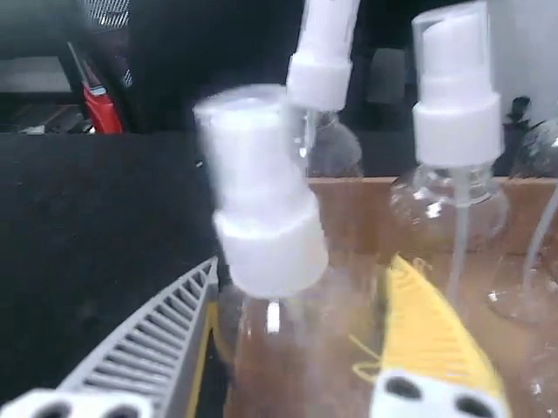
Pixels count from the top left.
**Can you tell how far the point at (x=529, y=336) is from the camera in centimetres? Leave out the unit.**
19.6

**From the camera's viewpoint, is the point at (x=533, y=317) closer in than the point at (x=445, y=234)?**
No

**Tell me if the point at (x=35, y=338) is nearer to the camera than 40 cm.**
Yes

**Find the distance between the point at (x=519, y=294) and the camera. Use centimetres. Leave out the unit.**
21.3

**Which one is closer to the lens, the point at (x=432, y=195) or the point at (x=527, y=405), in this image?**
point at (x=432, y=195)

